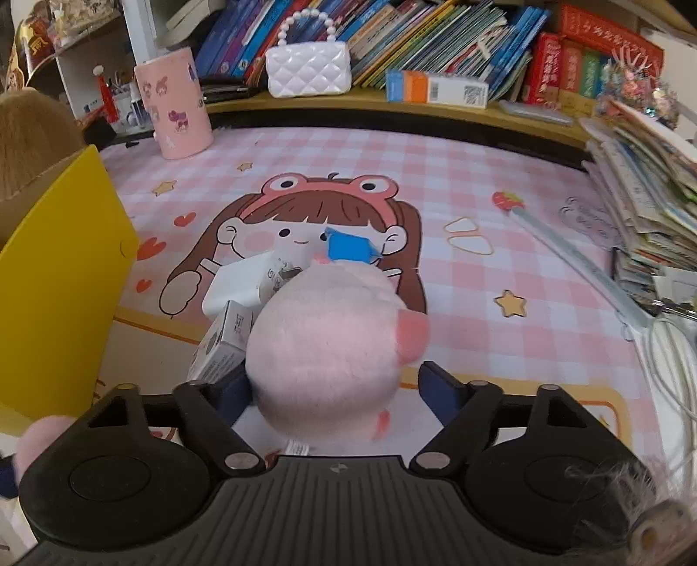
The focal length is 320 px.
Which lies at the greater depth: the spot at pixel column 193, row 210 or the spot at pixel column 242, row 370?
Answer: The spot at pixel column 193, row 210.
Please tell me the depth of the spot at pixel column 311, row 133 as seen from the camera. Answer in centimetres. No need to be exact.
Answer: About 42 cm.
So how far away from us is the spot at pixel column 126, row 165 in this picture in centimetres? No need to be exact.
Answer: About 44 cm.
I want to know how far the spot at pixel column 551, row 79 is from the camera. Answer in centimetres. No need to be exact.
Answer: About 34 cm.
For the spot at pixel column 476, row 241 and the spot at pixel column 237, row 277, whose distance to the camera is larger?
Answer: The spot at pixel column 476, row 241.
Please determine how far apart the spot at pixel column 193, row 210 and the spot at pixel column 237, row 277 are. Answer in centimetres. No need to be exact.
Answer: About 17 cm.
From the spot at pixel column 476, row 241, how far is the spot at pixel column 551, row 79 in centimetres? No need to be exact.
Answer: About 37 cm.
